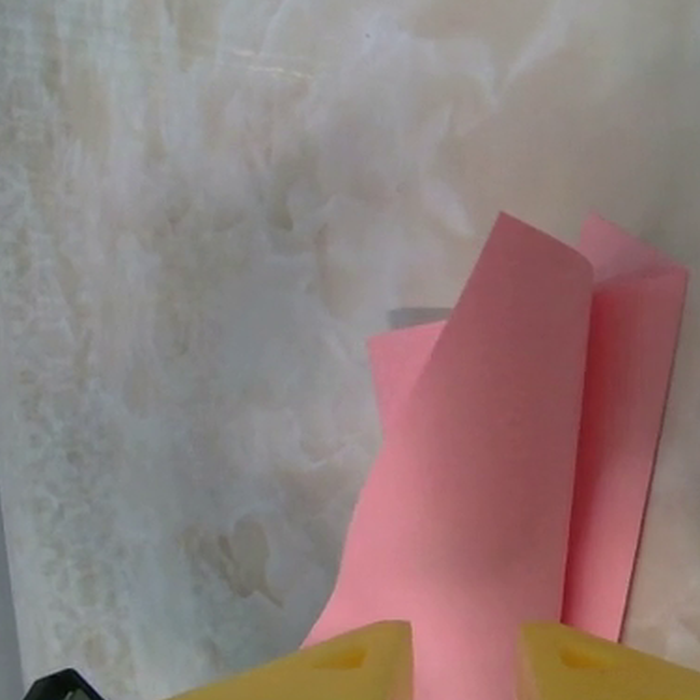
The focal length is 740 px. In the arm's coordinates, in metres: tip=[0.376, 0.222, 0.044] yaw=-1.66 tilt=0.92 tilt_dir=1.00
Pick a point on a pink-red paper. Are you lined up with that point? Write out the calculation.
Pink-red paper: at (501, 508)
Spot straight below the gripper: (634, 589)
Error right in the picture: about -0.022 m
Error up in the picture: about 0.010 m
Picture right, in the arm's axes = (cos(yaw), sin(yaw)) = (cos(-1.66), sin(-1.66)) = (-0.089, -0.996)
Picture up, in the arm's axes = (-sin(yaw), cos(yaw)) = (0.996, -0.089)
Move = error right * picture right + error up * picture up = -0.022 * (-0.089, -0.996) + 0.010 * (0.996, -0.089) = (0.012, 0.021) m
Target = tip + move = (0.376, 0.222) + (0.012, 0.021) = (0.388, 0.243) m
Length of the move = sqrt(0.012^2 + 0.021^2) = 0.024 m
Lined up (within 0.02 m)? 0.024 >= 0.02, so no
